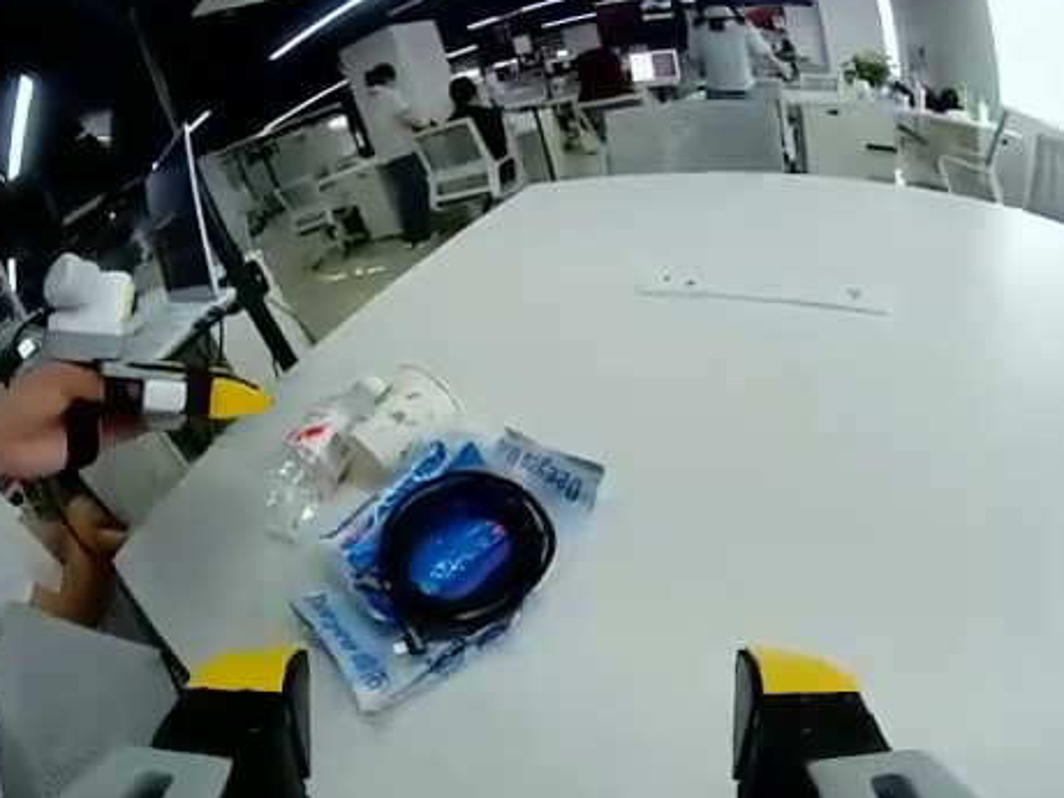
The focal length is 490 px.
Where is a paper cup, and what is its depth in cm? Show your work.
Position in the image: (417, 410)
Edge pixels: (370, 470), (441, 381)
Span in the image = √((441 − 370)² + (470 − 381)²) = 114 px
Actual span ≈ 9.3 cm
Distance = focal length × actual span / span in the image = 490 × 9.3 / 114 = 40.0 cm
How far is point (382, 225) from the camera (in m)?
4.018
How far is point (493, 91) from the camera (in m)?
2.950
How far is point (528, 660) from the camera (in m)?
0.256
